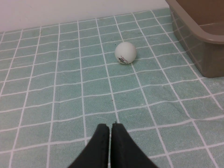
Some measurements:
What's the grasp width for the ball @ (x=125, y=53)? Write numbers in words.
=> four centimetres
Need depth of the ball @ (x=125, y=53) from the camera. Write numbers in words.
=> thirty-five centimetres
What's the camera depth reading for the bin @ (x=211, y=38)? Write numbers in words.
=> twenty-five centimetres
Calculate the distance from the ball @ (x=125, y=53) to the bin @ (x=211, y=38). Write numbers in words.
=> fourteen centimetres
